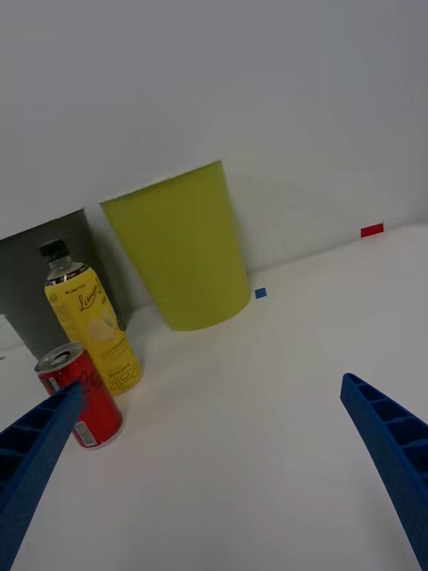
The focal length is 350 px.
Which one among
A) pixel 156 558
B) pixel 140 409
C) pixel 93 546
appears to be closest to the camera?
pixel 156 558

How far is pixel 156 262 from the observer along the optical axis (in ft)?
1.66

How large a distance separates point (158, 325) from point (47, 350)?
183 mm

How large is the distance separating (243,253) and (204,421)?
0.40 m

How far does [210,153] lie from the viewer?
0.62m

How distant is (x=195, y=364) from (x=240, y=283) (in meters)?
0.16

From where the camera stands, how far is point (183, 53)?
0.55 metres

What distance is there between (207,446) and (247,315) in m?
0.25

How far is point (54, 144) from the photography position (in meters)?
0.61

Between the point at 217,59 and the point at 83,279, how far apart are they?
41.5 centimetres

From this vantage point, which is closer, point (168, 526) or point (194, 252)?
point (168, 526)

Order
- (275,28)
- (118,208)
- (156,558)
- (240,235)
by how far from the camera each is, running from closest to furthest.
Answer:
(156,558), (118,208), (275,28), (240,235)

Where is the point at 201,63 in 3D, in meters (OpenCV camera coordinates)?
(-0.019, -0.357, 0.557)

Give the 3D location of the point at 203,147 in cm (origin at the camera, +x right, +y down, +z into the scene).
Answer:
(-1.6, -24.3, 61.2)

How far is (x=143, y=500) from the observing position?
29.2 centimetres

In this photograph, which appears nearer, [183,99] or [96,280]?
[96,280]

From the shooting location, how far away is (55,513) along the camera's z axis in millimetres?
309

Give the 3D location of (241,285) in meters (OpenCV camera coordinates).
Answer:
(0.046, -0.001, 0.564)

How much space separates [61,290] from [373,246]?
0.52m

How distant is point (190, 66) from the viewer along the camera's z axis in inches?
21.96

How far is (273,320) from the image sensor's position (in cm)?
49.9

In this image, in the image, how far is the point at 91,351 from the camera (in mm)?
424

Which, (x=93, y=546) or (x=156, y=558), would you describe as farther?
(x=93, y=546)
